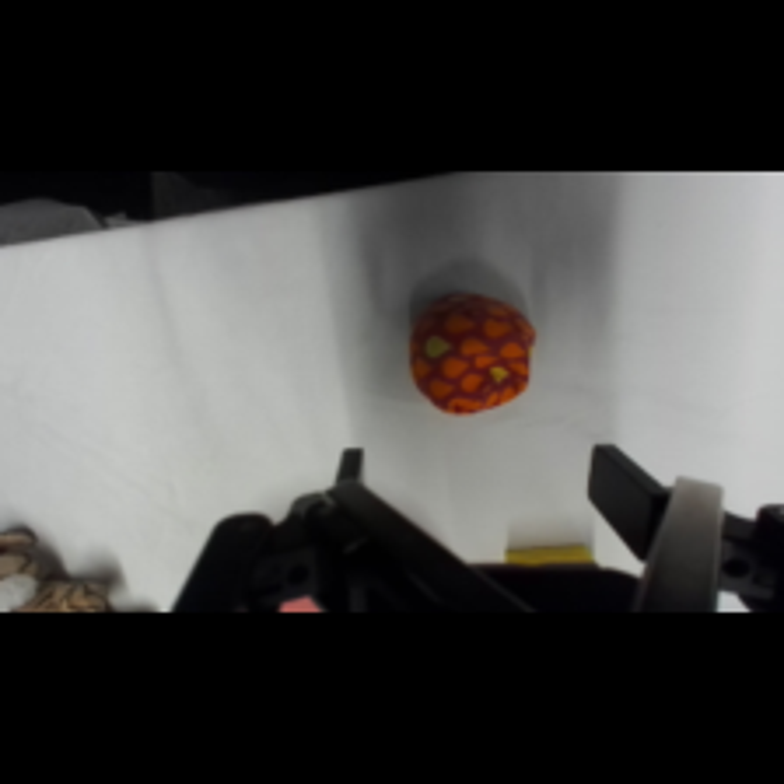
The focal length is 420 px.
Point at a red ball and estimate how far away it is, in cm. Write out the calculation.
Pixel: (470, 351)
Opposite edges: (411, 355), (530, 355)
Apparent size = 530 - 411 = 119 px
Real size ~ 6.1 cm
Depth = focal length * real size / apparent size = 420 * 6.1 / 119 = 21.5 cm
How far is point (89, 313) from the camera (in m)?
0.263
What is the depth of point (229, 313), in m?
0.259
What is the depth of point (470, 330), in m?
0.208
